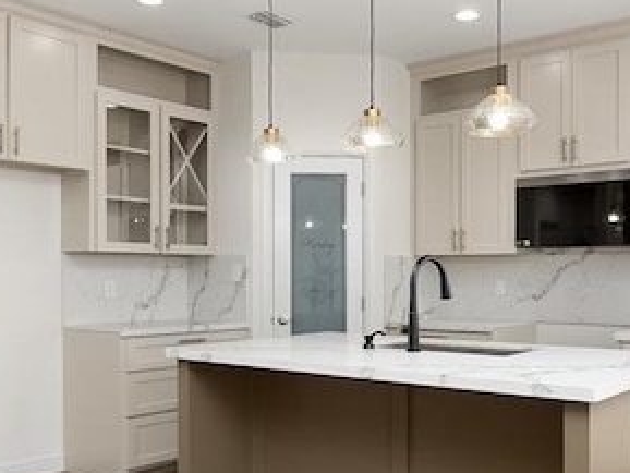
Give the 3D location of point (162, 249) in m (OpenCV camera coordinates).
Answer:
(-0.96, 0.09, 4.95)

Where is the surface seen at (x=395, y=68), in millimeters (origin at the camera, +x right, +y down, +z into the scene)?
(554, -1126, 5287)

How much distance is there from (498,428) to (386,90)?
3.09 meters

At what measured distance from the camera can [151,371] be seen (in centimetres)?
444

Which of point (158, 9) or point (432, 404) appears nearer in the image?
point (432, 404)

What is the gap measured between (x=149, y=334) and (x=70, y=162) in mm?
1085

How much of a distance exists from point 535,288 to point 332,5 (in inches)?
87.1

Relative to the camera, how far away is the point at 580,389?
6.46 feet

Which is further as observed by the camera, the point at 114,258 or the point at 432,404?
the point at 114,258

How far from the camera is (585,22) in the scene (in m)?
4.42

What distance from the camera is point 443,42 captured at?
4.88 metres

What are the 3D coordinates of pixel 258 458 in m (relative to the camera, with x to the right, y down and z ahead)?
(-0.25, 0.99, 3.34)

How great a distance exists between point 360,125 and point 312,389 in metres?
1.08

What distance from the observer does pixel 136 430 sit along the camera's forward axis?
14.3 feet

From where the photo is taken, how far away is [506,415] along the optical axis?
102 inches

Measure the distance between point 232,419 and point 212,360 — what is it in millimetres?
462

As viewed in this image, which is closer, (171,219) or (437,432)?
(437,432)

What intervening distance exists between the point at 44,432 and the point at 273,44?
2773 mm

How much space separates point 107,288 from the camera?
16.4 feet

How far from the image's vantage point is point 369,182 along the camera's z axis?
509cm

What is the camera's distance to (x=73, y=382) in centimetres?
466
